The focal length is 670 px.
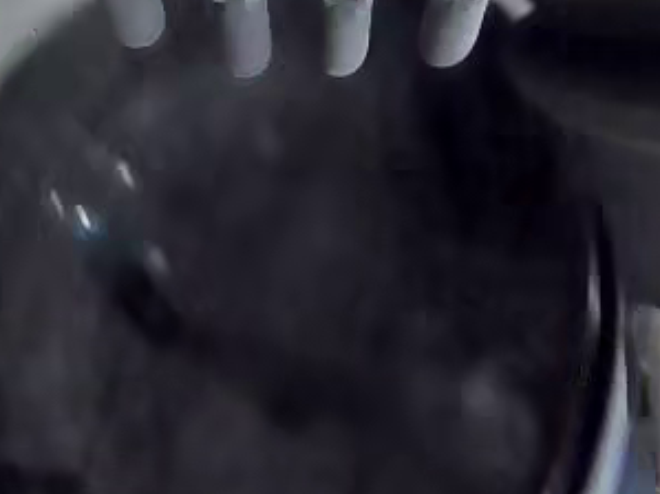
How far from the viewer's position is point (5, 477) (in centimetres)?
38.4

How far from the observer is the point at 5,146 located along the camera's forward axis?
0.447 m

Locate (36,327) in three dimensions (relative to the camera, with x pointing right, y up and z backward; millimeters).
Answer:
(-169, -44, -409)

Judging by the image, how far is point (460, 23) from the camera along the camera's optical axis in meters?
0.154

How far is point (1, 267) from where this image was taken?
428mm

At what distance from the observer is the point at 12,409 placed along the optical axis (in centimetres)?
39.7

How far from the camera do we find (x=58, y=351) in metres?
0.400

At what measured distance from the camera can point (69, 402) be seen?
386mm

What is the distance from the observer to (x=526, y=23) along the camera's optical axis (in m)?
0.073

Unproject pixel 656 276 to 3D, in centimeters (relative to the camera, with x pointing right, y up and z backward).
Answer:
(4.2, -0.4, -8.5)

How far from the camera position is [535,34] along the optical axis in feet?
0.232

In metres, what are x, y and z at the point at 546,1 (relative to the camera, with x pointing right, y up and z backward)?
(0.023, 0.026, -0.066)
